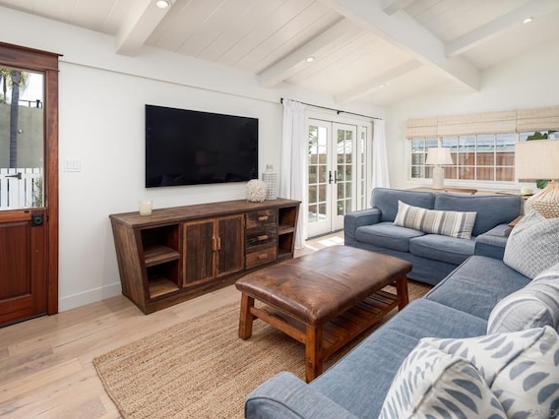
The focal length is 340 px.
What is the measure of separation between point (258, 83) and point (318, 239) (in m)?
2.46

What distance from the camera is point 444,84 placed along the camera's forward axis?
18.3 feet

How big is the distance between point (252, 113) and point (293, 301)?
9.14ft

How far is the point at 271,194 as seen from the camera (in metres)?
4.10

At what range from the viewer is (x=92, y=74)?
2.78m

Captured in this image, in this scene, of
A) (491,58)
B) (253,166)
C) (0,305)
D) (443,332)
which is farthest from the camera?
(491,58)

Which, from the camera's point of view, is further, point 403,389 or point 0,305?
point 0,305

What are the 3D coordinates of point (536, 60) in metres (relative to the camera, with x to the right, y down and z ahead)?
(3.75, -2.17, 4.82)

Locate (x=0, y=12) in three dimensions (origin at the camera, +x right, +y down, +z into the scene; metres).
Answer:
(-1.90, -1.34, 2.35)

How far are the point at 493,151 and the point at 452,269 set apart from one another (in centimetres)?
343

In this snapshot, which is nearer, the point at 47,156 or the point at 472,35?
the point at 47,156

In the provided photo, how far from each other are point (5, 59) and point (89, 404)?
7.56 ft

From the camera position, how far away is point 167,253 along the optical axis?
2911 millimetres

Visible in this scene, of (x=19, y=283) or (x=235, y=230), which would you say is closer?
(x=19, y=283)

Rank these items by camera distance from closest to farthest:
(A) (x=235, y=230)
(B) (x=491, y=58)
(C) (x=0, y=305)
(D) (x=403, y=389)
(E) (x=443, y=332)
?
(D) (x=403, y=389) → (E) (x=443, y=332) → (C) (x=0, y=305) → (A) (x=235, y=230) → (B) (x=491, y=58)

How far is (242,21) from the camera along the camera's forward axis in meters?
2.95

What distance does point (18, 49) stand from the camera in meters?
2.41

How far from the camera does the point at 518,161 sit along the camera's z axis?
2.47 m

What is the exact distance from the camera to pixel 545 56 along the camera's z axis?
15.6 feet

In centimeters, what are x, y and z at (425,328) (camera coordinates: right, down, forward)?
(66, 54, 151)

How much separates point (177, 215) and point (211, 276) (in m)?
0.66

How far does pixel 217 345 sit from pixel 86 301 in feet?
4.65

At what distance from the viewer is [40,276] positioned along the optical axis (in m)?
2.65
